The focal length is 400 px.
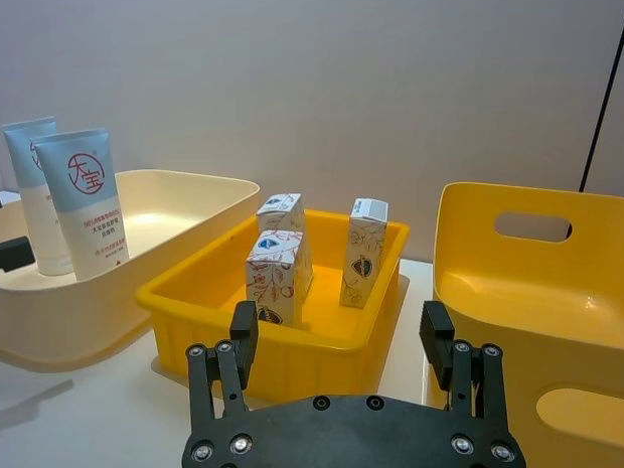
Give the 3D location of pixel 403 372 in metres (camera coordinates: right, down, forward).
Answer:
(0.076, 0.116, 0.329)

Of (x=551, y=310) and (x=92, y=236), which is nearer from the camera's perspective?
(x=92, y=236)

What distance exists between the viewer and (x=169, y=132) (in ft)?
1.987

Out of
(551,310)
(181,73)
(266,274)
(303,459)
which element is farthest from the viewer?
(181,73)

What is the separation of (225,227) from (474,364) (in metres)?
0.365

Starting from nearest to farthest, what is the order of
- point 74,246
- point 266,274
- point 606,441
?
point 606,441 < point 266,274 < point 74,246

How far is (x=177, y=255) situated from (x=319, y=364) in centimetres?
20.4

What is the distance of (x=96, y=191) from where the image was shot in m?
0.376

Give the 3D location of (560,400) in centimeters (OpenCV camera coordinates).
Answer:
(19.7, 13.2, 30.9)

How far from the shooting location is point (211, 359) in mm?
146

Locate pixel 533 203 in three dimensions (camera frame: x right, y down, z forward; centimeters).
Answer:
(24.4, -3.3, 43.0)

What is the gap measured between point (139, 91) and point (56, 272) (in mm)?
296

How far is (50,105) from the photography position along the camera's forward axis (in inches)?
26.45

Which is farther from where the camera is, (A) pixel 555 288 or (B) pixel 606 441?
(A) pixel 555 288

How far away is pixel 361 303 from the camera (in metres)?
0.402

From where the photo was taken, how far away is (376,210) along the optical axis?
39.0 centimetres

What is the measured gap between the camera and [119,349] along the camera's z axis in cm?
34.5

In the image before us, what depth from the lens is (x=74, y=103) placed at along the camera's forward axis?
652 mm

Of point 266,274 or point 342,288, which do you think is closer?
point 266,274

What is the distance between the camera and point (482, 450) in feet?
0.338

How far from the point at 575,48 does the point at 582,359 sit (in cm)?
34.8

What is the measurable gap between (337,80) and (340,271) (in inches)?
9.21

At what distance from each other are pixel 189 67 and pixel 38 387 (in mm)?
432
